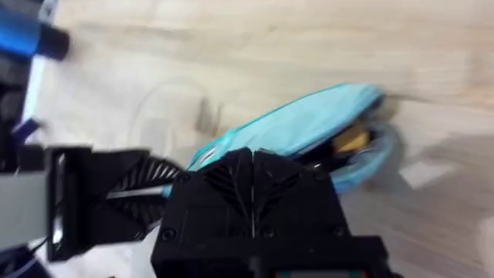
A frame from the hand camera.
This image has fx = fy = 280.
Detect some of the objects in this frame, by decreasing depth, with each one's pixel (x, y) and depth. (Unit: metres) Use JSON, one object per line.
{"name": "blue black cylinder", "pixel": [21, 35], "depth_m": 0.562}
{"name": "yellow object", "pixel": [356, 137], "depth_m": 0.234}

